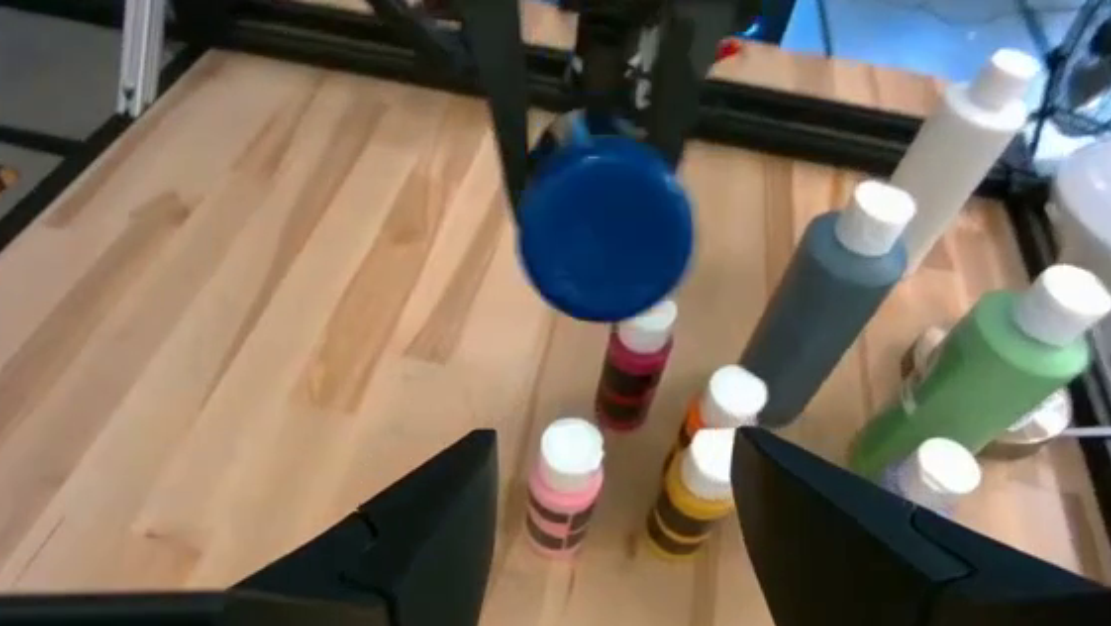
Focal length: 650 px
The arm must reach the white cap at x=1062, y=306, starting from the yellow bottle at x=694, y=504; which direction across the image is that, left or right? right
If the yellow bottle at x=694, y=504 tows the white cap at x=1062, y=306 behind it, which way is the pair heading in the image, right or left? left
